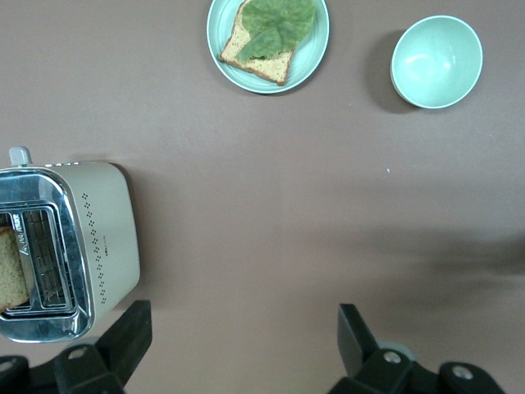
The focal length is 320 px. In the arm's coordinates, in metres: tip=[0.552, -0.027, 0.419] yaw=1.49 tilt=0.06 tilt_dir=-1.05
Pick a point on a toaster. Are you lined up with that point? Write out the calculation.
Toaster: pixel (68, 211)
Spot straight below the gripper: (271, 206)
Error right in the picture: about -0.267 m
Error up in the picture: about 0.019 m
Picture right, in the arm's axes = (cos(yaw), sin(yaw)) = (cos(1.49), sin(1.49)) = (0.081, 0.997)
Picture up, in the arm's axes = (-sin(yaw), cos(yaw)) = (-0.997, 0.081)
Move = error right * picture right + error up * picture up = -0.267 * (0.081, 0.997) + 0.019 * (-0.997, 0.081) = (-0.041, -0.265) m
Goal = tip + move = (0.552, -0.027) + (-0.041, -0.265) = (0.511, -0.292) m
Length of the move = sqrt((-0.041)^2 + (-0.265)^2) = 0.268 m
Lined up (within 0.02 m)? 0.268 >= 0.02, so no
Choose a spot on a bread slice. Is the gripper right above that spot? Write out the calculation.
Bread slice: pixel (13, 289)
Spot straight below the gripper: (271, 206)
Error right in the picture: about -0.356 m
Error up in the picture: about -0.089 m
Picture right, in the arm's axes = (cos(yaw), sin(yaw)) = (cos(1.49), sin(1.49)) = (0.081, 0.997)
Picture up, in the arm's axes = (-sin(yaw), cos(yaw)) = (-0.997, 0.081)
Move = error right * picture right + error up * picture up = -0.356 * (0.081, 0.997) + (-0.089) * (-0.997, 0.081) = (0.060, -0.362) m
Goal = tip + move = (0.552, -0.027) + (0.060, -0.362) = (0.612, -0.389) m
Length of the move = sqrt(0.060^2 + (-0.362)^2) = 0.367 m
Lined up (within 0.02 m)? 0.367 >= 0.02, so no
